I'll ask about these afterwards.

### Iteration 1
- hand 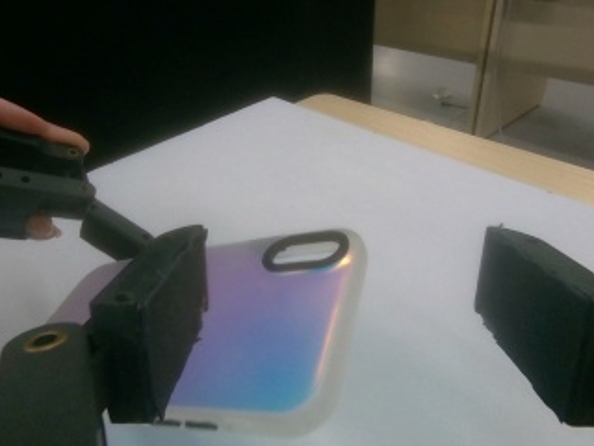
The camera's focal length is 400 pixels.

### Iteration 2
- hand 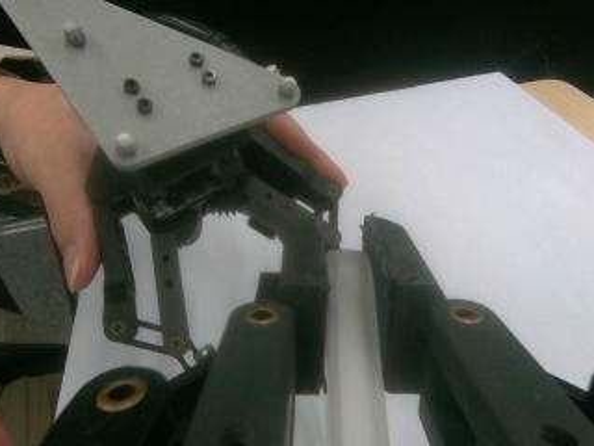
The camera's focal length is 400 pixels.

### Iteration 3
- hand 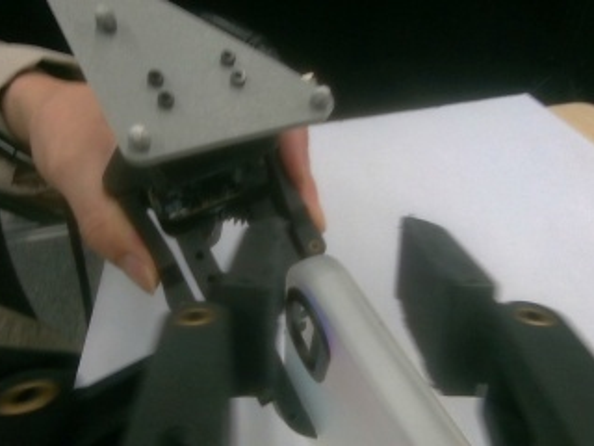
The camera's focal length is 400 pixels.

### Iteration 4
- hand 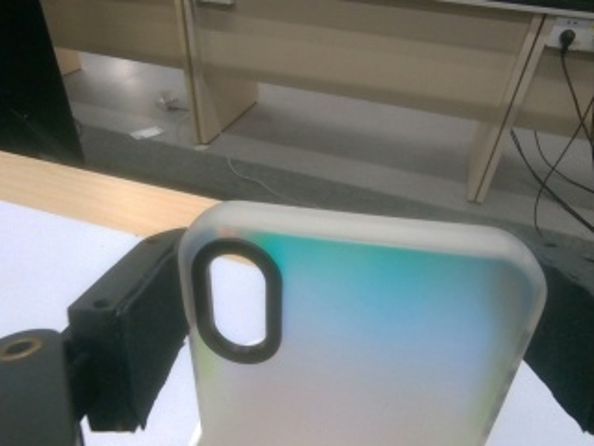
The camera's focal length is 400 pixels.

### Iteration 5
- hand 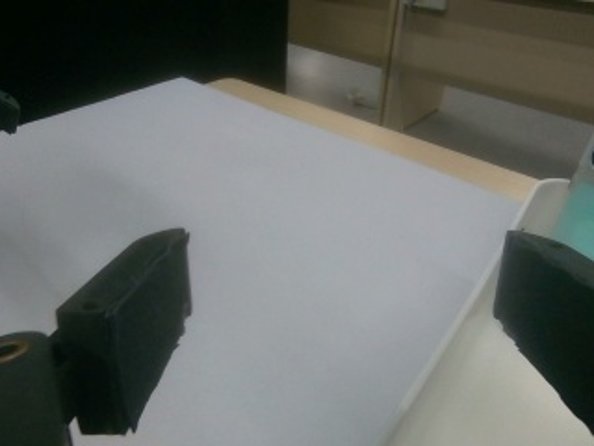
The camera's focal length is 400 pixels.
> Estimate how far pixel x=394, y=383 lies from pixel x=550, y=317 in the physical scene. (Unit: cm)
17.4 cm
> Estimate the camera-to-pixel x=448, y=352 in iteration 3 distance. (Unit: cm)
7.9 cm
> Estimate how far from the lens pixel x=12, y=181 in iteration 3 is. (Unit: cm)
23.0 cm
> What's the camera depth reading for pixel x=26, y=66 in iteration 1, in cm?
80.0 cm
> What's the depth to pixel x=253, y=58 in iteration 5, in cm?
152.0 cm
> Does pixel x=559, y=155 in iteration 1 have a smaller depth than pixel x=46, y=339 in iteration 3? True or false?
false
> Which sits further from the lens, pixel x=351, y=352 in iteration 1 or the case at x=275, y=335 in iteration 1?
pixel x=351, y=352 in iteration 1
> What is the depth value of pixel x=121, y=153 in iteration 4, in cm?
173.2 cm
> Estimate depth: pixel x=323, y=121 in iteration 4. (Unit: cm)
205.2 cm
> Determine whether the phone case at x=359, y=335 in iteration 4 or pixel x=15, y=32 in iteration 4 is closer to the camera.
the phone case at x=359, y=335 in iteration 4
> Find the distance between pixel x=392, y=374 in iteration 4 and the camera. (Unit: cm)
8.5 cm
